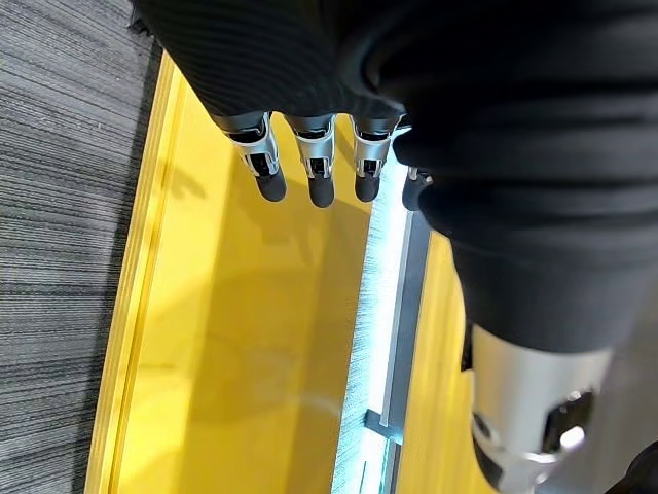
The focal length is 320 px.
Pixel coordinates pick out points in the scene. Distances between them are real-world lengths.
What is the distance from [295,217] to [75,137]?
323 mm

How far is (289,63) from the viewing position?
0.072m

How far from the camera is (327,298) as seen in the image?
57.5 centimetres

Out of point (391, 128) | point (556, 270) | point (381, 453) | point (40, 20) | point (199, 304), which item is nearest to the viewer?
point (556, 270)

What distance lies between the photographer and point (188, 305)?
14.27 inches

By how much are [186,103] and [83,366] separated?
15.97 inches

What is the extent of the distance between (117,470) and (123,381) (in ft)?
0.299

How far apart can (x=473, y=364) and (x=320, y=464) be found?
63.4cm

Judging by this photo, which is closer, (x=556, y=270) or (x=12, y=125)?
(x=556, y=270)

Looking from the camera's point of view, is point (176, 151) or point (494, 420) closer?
point (494, 420)

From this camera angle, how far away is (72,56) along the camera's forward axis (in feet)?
1.445

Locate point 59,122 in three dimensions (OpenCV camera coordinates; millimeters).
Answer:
(-376, -194, 436)

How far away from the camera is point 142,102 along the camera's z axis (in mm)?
511

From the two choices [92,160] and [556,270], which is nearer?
[556,270]

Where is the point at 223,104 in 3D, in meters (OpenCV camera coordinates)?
(-0.032, -0.045, 0.091)

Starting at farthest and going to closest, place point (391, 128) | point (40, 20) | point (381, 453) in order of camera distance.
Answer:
point (381, 453) → point (40, 20) → point (391, 128)

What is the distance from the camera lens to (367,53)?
0.183 ft

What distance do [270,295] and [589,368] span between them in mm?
429

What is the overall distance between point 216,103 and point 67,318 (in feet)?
1.693

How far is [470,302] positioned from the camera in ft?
0.213

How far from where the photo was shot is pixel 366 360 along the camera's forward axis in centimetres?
87.3

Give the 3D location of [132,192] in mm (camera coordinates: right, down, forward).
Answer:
(-320, -114, 507)

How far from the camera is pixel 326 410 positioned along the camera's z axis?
23.62 inches
